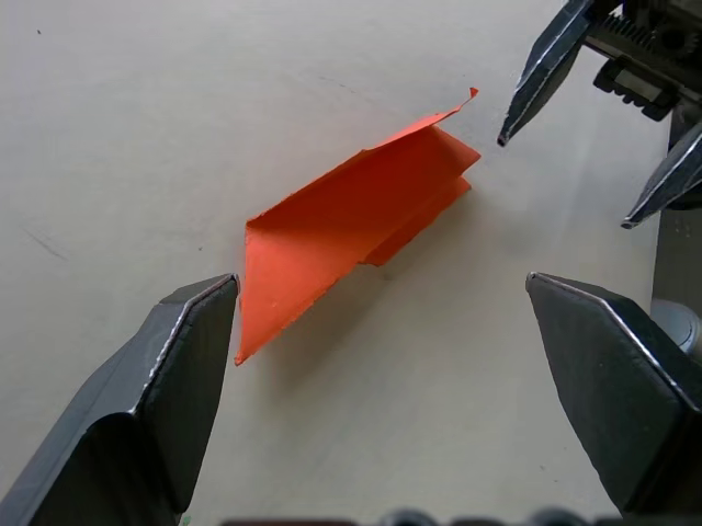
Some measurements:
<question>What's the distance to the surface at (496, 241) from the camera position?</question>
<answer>Looks like 7.8 inches.</answer>
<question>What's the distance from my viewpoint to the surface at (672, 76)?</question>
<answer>The surface at (672, 76) sits about 6.4 inches away.</answer>
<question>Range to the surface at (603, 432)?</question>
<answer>The surface at (603, 432) sits about 2.8 inches away.</answer>
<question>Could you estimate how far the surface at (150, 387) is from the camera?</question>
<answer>Roughly 2.4 inches from the viewpoint.</answer>
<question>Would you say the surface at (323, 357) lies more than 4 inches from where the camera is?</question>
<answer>Yes.</answer>
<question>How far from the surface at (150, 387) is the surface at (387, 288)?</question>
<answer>My estimate is 4.7 inches.</answer>
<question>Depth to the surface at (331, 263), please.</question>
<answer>The surface at (331, 263) sits about 6.0 inches away.</answer>
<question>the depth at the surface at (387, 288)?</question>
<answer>Its depth is about 6.7 inches.</answer>
